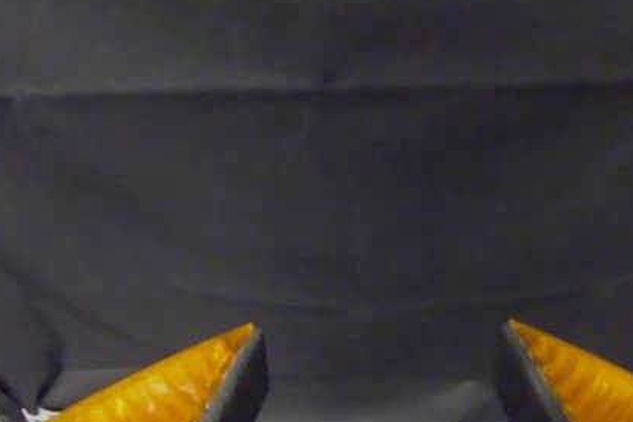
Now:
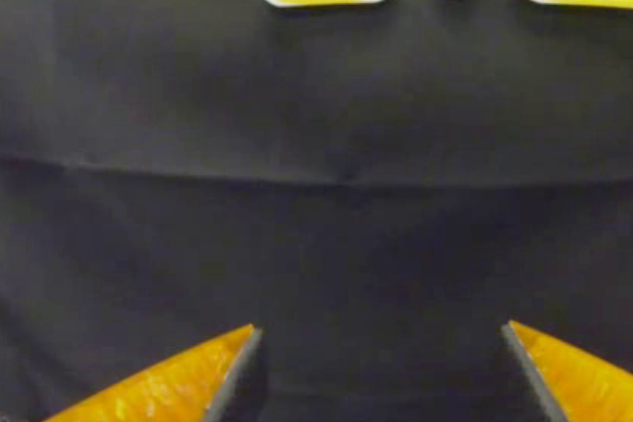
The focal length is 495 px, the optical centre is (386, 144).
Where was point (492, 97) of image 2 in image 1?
out of view
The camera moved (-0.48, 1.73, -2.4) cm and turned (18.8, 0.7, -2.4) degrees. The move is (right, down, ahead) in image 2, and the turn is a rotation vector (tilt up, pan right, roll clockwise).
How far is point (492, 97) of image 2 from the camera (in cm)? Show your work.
In image 1: out of view, so can't triangulate
Depth by eye: about 35.0 cm
